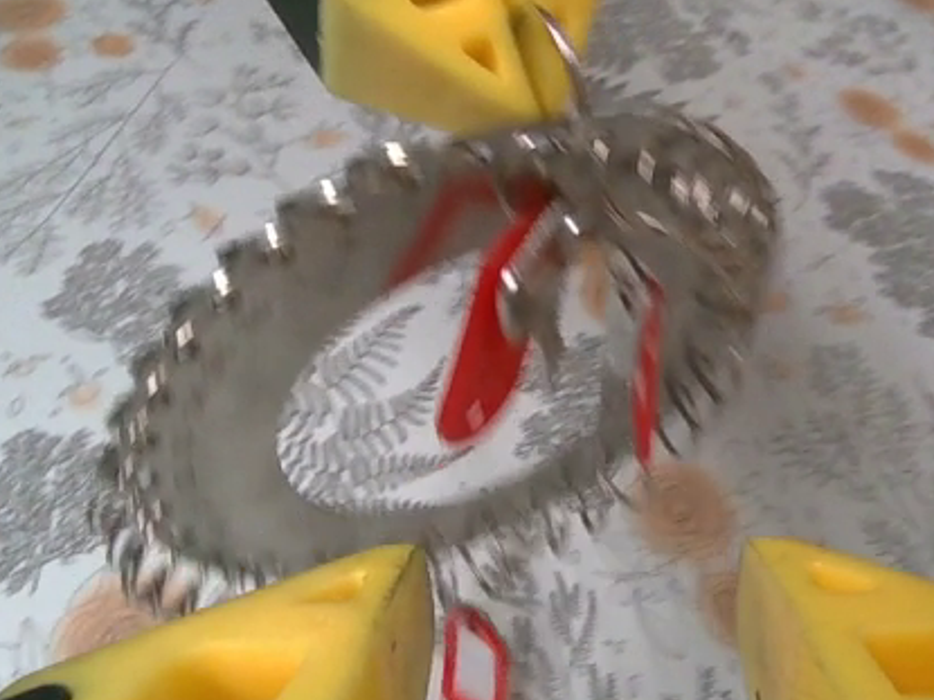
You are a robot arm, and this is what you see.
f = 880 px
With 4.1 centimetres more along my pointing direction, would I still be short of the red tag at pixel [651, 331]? yes
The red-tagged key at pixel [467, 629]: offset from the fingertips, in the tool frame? left by 3.7 centimetres, down by 16.8 centimetres, forward by 14.2 centimetres
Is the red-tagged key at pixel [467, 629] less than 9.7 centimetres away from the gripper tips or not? no
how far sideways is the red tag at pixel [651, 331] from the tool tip right by 1.5 centimetres
